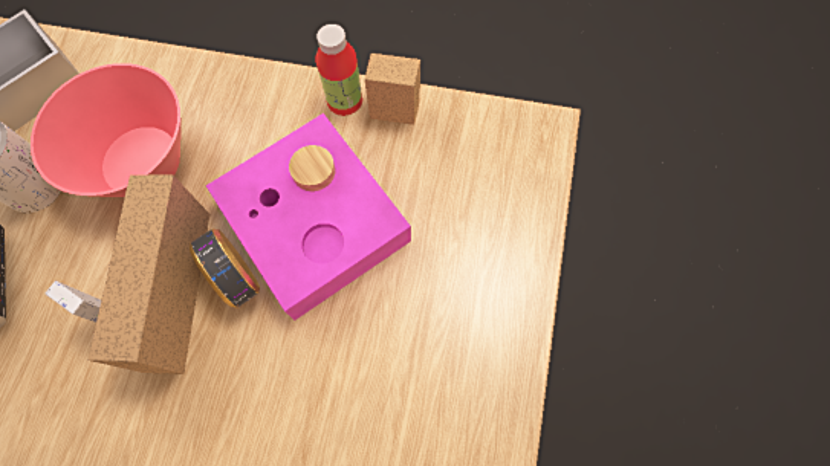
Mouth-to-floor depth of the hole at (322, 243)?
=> around 1 cm
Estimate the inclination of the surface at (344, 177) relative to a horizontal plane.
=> around 0 degrees
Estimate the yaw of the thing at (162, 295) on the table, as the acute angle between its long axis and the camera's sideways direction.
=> around 89 degrees
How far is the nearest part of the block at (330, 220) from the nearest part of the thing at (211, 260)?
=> around 1 cm
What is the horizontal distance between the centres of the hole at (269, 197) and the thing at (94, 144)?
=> around 20 cm
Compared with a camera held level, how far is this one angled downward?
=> around 70 degrees
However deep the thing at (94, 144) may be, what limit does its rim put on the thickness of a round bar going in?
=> around 16 cm
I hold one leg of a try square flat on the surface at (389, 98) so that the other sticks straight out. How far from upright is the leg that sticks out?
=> around 90 degrees
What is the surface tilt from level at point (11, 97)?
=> around 90 degrees
